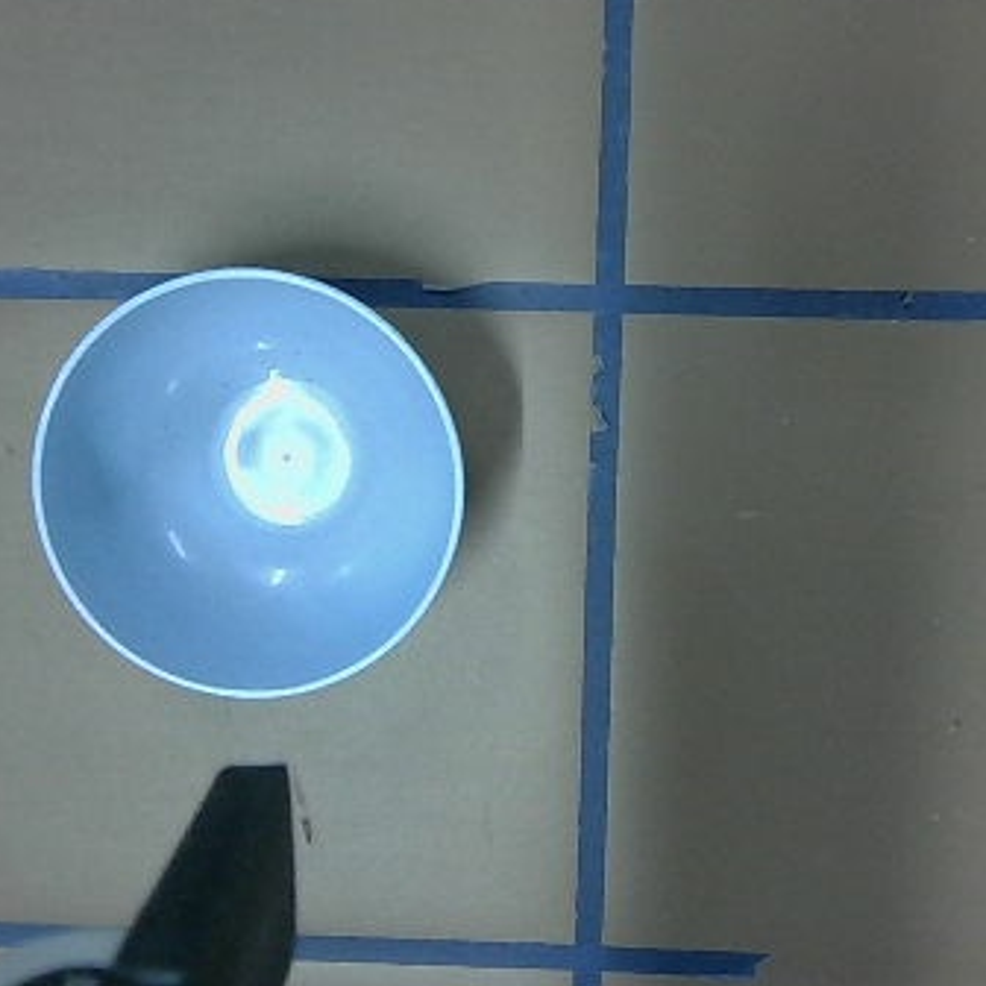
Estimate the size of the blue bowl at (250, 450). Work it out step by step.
True size ~ 13.6 cm
Opposite edges: (33, 484), (462, 484)
Size in the image = 462 - 33 = 429 px
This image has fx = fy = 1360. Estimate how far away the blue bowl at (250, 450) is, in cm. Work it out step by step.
Depth = focal length * true size / size in the image = 1360 * 13.6 / 429 = 43.1 cm
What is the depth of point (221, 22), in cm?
46.5
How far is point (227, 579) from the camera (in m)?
0.474
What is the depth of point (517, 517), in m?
0.482
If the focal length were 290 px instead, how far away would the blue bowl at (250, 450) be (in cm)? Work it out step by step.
Depth = focal length * true size / size in the image = 290 * 13.6 / 429 = 9.2 cm
